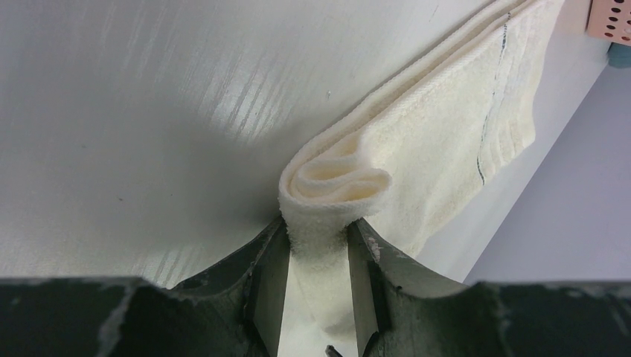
| fingertips to the cream-white terry cloth towel near (446, 134) | 0.12 meters. |
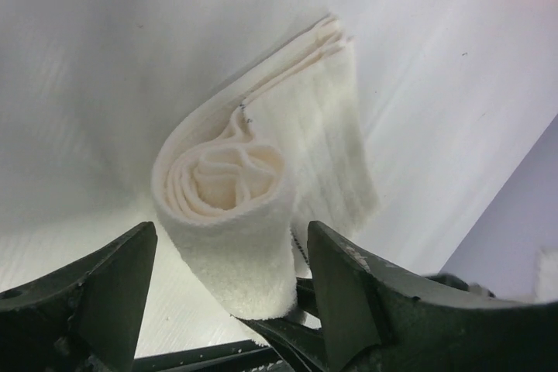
| fingertips to the roll near (226, 194) | 0.02 meters. |
